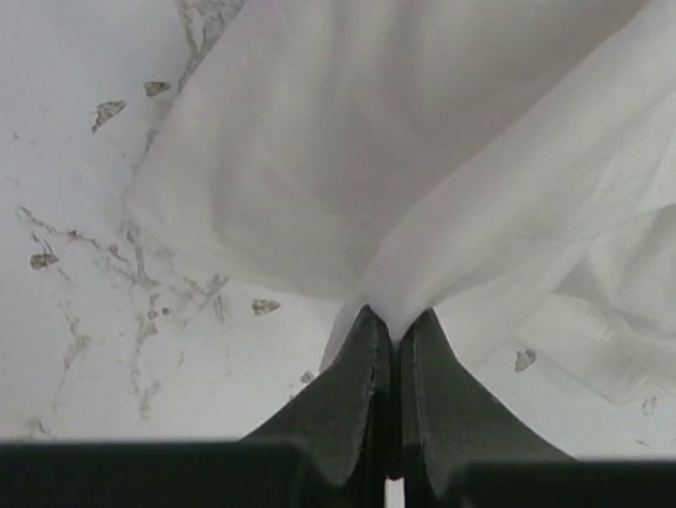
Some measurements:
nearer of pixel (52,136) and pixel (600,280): Pixel (600,280).
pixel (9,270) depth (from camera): 27.9 cm.
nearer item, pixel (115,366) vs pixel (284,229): Pixel (284,229).
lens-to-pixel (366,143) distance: 21.8 cm.
